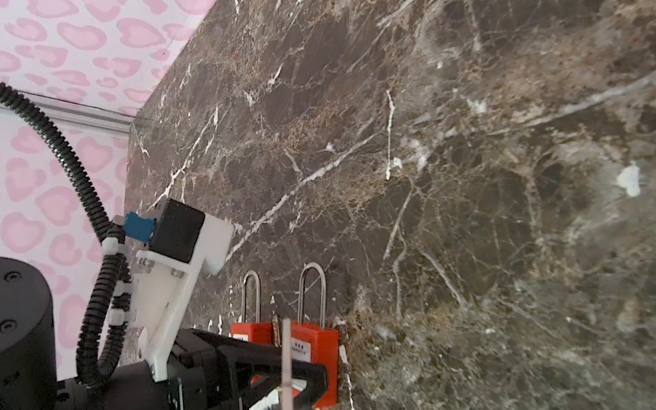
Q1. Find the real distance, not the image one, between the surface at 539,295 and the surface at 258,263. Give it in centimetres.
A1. 25 centimetres

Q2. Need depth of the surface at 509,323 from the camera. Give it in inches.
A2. The depth is 9 inches.

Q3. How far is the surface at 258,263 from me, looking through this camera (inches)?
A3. Close to 16 inches.

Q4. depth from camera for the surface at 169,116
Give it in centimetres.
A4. It's about 67 centimetres away.

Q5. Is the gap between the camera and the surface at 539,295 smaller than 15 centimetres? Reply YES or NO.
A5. NO

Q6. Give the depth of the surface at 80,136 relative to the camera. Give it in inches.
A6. Maybe 34 inches.

